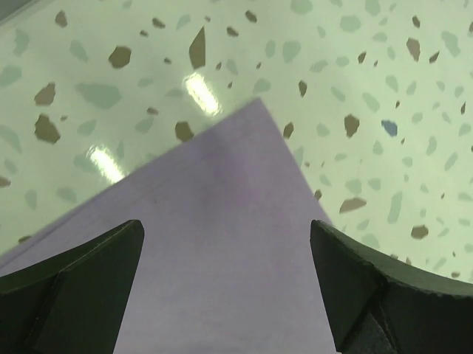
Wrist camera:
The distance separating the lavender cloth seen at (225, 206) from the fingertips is 10.5 cm.
